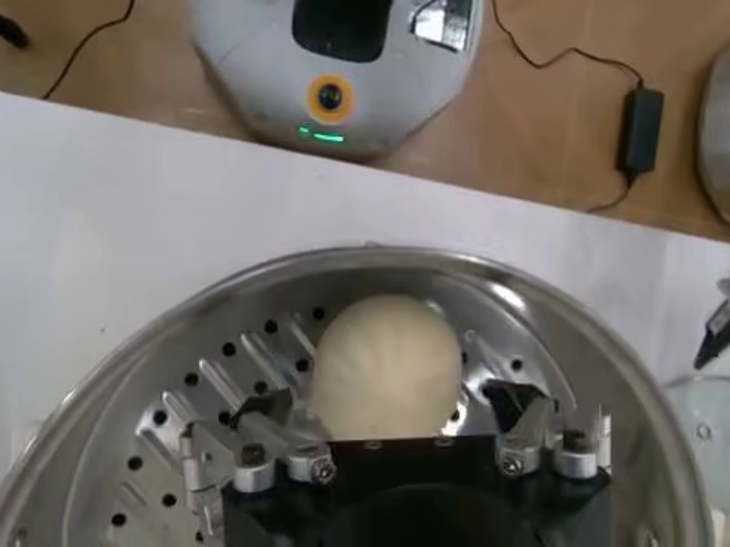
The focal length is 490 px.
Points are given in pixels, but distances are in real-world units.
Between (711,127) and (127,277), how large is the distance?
5.116 ft

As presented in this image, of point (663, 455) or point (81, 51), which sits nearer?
point (663, 455)

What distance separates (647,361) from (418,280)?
1.100 feet

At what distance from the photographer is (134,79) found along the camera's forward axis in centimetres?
108.0

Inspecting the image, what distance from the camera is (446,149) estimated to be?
125.4 cm

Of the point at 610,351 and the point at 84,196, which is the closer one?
the point at 610,351

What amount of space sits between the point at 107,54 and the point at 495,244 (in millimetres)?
1035

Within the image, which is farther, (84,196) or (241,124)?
(241,124)

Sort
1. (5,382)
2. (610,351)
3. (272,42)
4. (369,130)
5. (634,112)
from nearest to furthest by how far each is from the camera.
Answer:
(610,351) → (5,382) → (272,42) → (369,130) → (634,112)

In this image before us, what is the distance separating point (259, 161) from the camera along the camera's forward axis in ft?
1.25

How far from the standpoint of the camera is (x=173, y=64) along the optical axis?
1095 millimetres

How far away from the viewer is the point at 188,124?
110.4 centimetres

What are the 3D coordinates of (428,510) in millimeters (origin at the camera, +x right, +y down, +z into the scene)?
(17, 62, 127)

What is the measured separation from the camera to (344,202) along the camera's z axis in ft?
1.30

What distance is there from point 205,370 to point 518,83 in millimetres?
1279

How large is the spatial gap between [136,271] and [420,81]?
0.75 meters

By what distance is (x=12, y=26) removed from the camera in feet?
3.34

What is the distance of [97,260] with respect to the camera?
36.2 centimetres

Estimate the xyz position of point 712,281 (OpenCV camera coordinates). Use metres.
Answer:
(0.340, 0.008, 0.474)

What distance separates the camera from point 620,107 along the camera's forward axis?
53.32 inches

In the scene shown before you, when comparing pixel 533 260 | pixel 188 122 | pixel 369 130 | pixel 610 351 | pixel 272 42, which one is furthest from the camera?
pixel 188 122

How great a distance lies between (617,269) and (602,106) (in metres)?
1.08

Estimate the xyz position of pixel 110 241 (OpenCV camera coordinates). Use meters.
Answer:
(-0.189, -0.024, 0.363)
